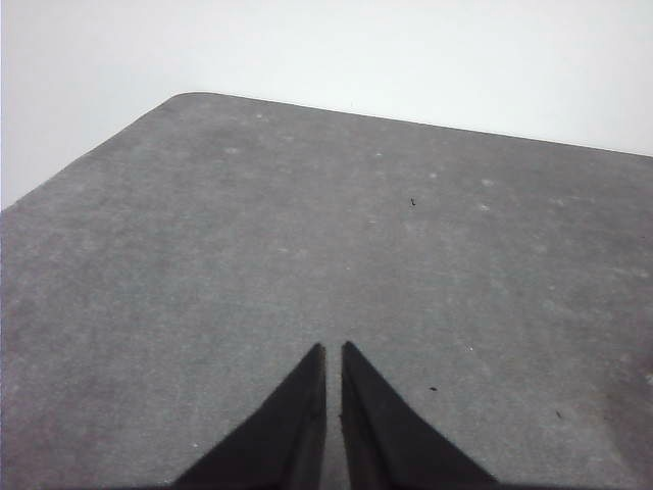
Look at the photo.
Prompt: How much larger is the depth of the surface at column 215, row 233 than that of the surface at column 200, row 441?
[A] 16.1 centimetres
[B] 9.0 centimetres
Response: [A] 16.1 centimetres

Prompt: How much larger is the depth of the surface at column 510, row 339 than that of the surface at column 341, row 463?
[A] 15.3 centimetres
[B] 9.2 centimetres
[C] 25.5 centimetres
Response: [B] 9.2 centimetres

Prompt: How much larger is the depth of the surface at column 619, row 48 than that of the surface at column 448, row 451?
[A] 57.1 centimetres
[B] 38.9 centimetres
Response: [A] 57.1 centimetres

Prompt: Work out how far the surface at column 17, row 363 is from the camera's viewpoint.
[A] 54.7 centimetres
[B] 37.3 centimetres
[C] 17.4 centimetres
[D] 25.5 centimetres
Response: [D] 25.5 centimetres

